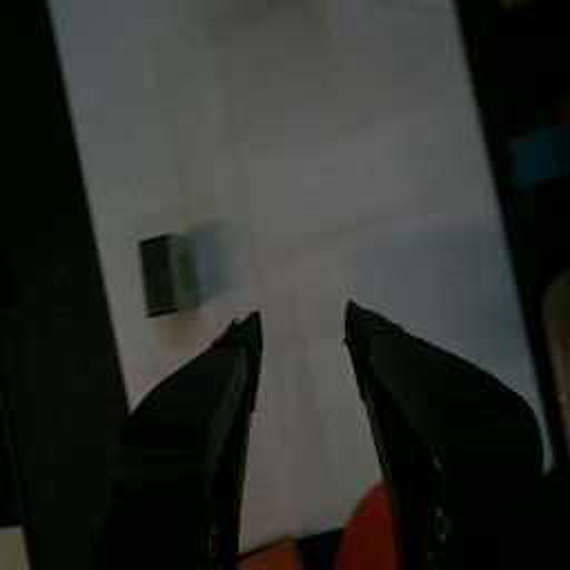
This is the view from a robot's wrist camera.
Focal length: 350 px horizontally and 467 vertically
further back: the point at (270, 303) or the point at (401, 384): point at (270, 303)
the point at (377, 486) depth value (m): 0.23
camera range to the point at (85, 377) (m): 0.26
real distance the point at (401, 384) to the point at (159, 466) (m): 0.06
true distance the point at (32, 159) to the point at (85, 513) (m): 0.21
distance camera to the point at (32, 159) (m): 0.26
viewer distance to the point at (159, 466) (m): 0.07
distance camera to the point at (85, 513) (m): 0.26
